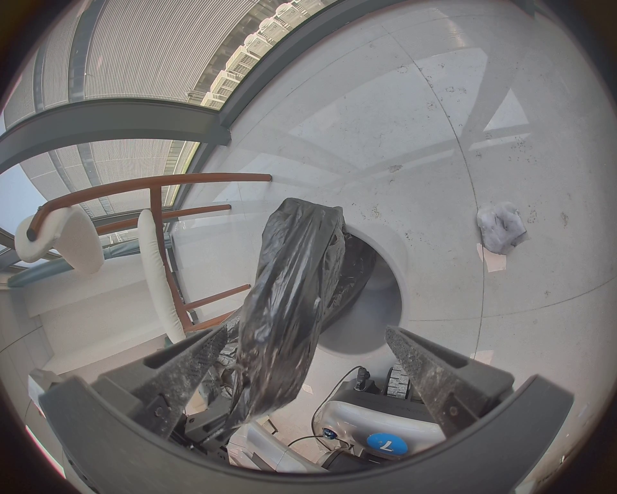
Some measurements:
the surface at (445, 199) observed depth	0.298m
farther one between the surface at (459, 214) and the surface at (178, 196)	the surface at (178, 196)
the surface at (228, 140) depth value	0.712m
